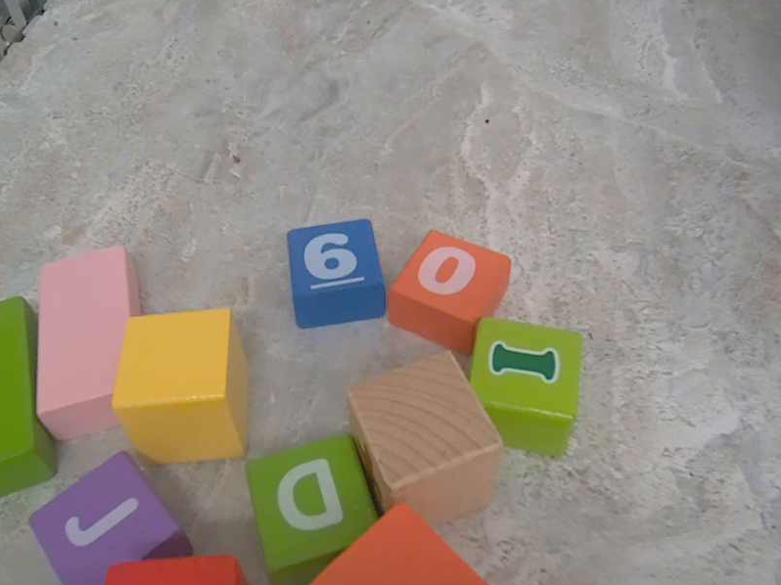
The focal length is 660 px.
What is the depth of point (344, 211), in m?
0.246
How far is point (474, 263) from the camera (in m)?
0.206
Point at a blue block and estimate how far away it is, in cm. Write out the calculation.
Position in the image: (338, 288)
Edges: (329, 224), (343, 323)
Size in pixels = √((343 - 329)² + (323 - 224)²) = 100 px
True size ≈ 3.2 cm
Distance from the camera = focal length · true size / size in pixels = 660 · 3.2 / 100 = 21.1 cm
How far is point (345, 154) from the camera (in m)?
0.265
